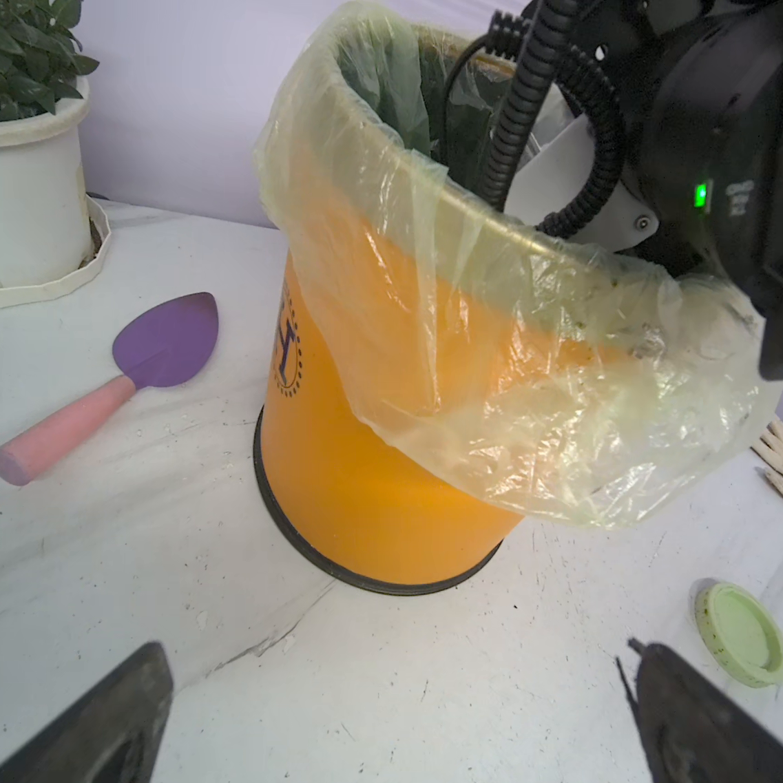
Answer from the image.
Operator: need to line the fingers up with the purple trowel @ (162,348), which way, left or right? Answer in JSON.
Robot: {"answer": "left"}
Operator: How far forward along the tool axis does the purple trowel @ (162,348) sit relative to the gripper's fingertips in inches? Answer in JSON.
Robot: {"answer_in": 12.1}
